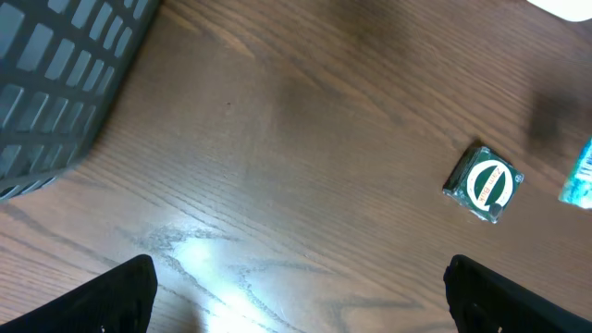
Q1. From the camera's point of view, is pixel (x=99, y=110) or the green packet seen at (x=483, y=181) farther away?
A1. the green packet seen at (x=483, y=181)

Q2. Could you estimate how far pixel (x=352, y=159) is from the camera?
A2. 33.4cm

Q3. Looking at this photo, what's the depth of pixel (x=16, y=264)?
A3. 29.4cm

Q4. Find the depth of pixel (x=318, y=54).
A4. 32.4cm

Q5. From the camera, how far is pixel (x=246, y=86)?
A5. 31.6cm

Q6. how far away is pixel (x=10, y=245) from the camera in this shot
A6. 29.3cm

